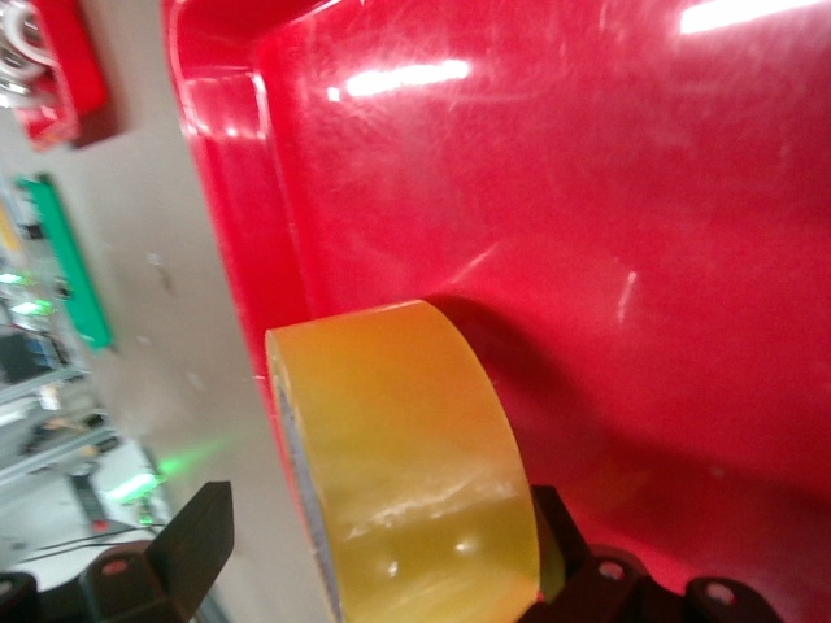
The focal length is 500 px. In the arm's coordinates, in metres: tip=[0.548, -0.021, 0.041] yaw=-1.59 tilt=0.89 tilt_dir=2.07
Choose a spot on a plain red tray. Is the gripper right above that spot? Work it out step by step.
Plain red tray: at (592, 178)
Spot straight below the gripper: (385, 496)
Offset right in the picture ≈ 0.033 m
Offset up in the picture ≈ 0.102 m
Picture right, in the arm's axes = (cos(yaw), sin(yaw)) = (cos(-1.59), sin(-1.59)) = (-0.019, -1.000)
Picture up, in the arm's axes = (-sin(yaw), cos(yaw)) = (1.000, -0.019)
Move = offset right × picture right + offset up × picture up = 0.033 × (-0.019, -1.000) + 0.102 × (1.000, -0.019) = (0.101, -0.035) m
Target = tip + move = (0.548, -0.021) + (0.101, -0.035) = (0.649, -0.056) m
Length of the move = √(0.101² + (-0.035)²) = 0.107 m
Lined up (within 0.02 m)? 0.107 ≥ 0.02, so no
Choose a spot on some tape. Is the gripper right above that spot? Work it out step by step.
Tape: at (410, 480)
Spot straight below the gripper: (385, 496)
Offset right in the picture ≈ 0.032 m
Offset up in the picture ≈ 0.046 m
Picture right, in the arm's axes = (cos(yaw), sin(yaw)) = (cos(-1.59), sin(-1.59)) = (-0.019, -1.000)
Picture up, in the arm's axes = (-sin(yaw), cos(yaw)) = (1.000, -0.019)
Move = offset right × picture right + offset up × picture up = 0.032 × (-0.019, -1.000) + 0.046 × (1.000, -0.019) = (0.045, -0.033) m
Target = tip + move = (0.548, -0.021) + (0.045, -0.033) = (0.593, -0.054) m
Length of the move = √(0.045² + (-0.033)²) = 0.056 m
Lined up (within 0.02 m)? 0.056 ≥ 0.02, so no
